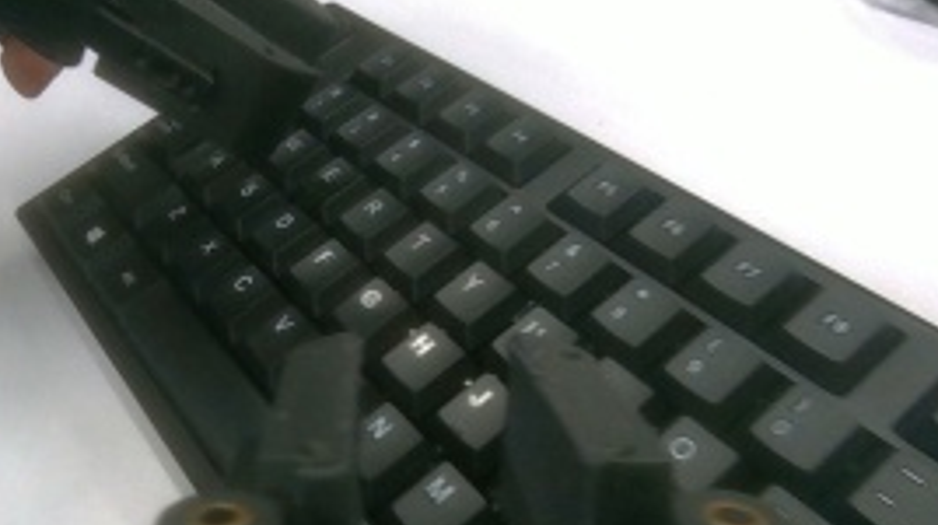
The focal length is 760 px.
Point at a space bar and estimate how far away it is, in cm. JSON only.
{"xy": [201, 397], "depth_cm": 17.2}
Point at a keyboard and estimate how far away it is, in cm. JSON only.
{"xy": [435, 229], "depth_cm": 18.1}
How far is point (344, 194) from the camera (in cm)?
19.8
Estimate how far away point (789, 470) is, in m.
0.13
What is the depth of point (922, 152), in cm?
19.1
